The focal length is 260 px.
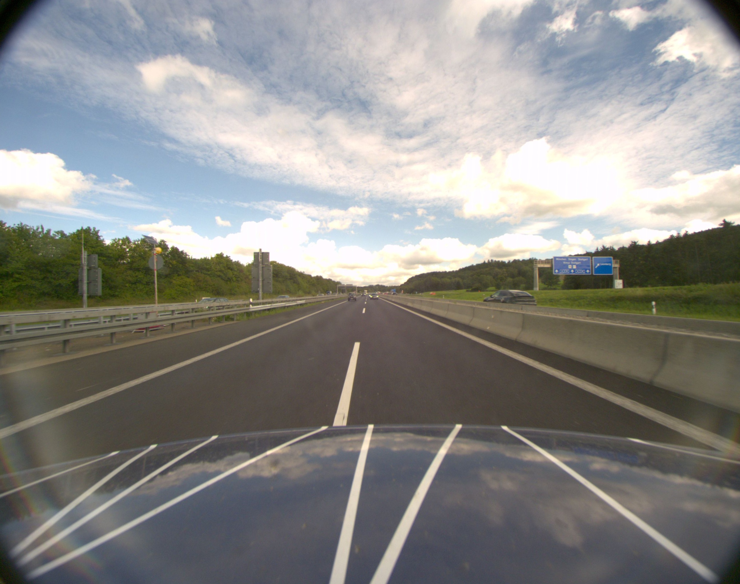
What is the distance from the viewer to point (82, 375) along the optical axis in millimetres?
5807

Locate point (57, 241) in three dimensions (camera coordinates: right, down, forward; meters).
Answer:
(-43.24, -7.32, 35.78)

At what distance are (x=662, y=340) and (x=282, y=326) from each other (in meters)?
13.6

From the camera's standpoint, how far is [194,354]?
7704mm

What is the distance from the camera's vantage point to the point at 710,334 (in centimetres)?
523

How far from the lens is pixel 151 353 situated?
7823mm

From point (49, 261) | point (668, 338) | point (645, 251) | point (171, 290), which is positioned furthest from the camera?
point (645, 251)

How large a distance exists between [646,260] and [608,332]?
107207 millimetres

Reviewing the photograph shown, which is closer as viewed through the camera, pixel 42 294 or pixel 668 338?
pixel 668 338

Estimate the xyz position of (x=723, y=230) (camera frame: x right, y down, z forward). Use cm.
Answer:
(9124, -1676, 6726)

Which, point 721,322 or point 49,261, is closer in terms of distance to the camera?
point 721,322

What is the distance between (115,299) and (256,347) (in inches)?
1917

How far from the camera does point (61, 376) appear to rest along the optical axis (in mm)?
5758

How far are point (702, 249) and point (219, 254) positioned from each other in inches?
5102

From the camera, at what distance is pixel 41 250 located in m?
33.7

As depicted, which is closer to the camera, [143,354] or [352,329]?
[143,354]

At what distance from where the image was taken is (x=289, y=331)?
11.5m

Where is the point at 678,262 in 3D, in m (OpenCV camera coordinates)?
(86.14, -9.15, 72.82)

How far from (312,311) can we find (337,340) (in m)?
15.4

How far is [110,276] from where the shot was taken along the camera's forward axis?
39538mm

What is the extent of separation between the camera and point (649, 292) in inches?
1000

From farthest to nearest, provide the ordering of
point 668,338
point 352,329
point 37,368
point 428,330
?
1. point 352,329
2. point 428,330
3. point 37,368
4. point 668,338

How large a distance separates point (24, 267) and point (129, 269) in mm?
13345
